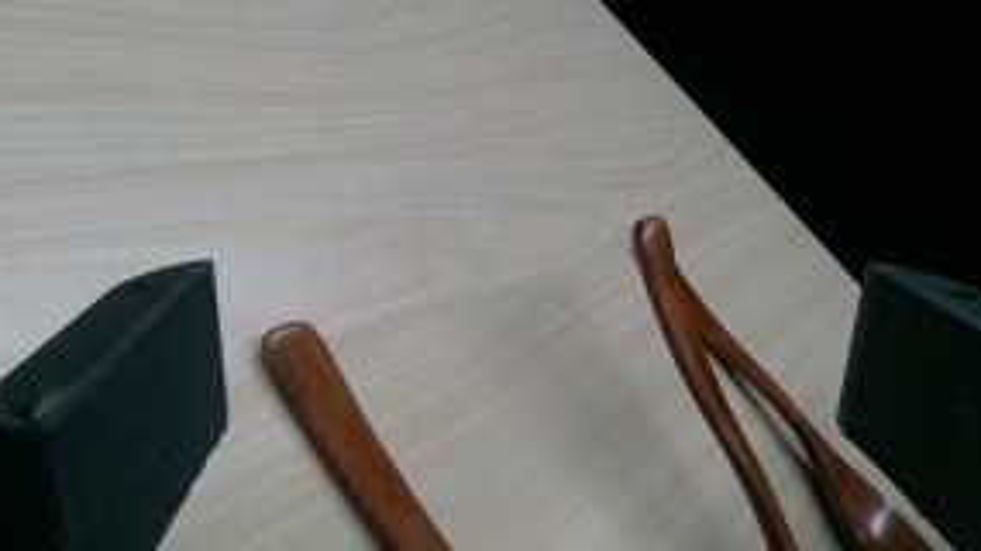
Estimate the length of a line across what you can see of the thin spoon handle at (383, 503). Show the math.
Real size: about 1.3 cm
Opposite edges: (363, 517), (409, 487)
Size in the image = sqrt((409 - 363)^2 + (517 - 487)^2) = 55 px
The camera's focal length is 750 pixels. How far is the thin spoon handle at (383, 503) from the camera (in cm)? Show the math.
Distance = focal length * real size / size in the image = 750 * 1.3 / 55 = 17.7 cm
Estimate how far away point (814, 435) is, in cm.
29.7
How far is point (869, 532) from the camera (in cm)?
27.5
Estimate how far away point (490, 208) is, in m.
0.292
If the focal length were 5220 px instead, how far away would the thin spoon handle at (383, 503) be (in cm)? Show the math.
Distance = focal length * real size / size in the image = 5220 * 1.3 / 55 = 123.4 cm
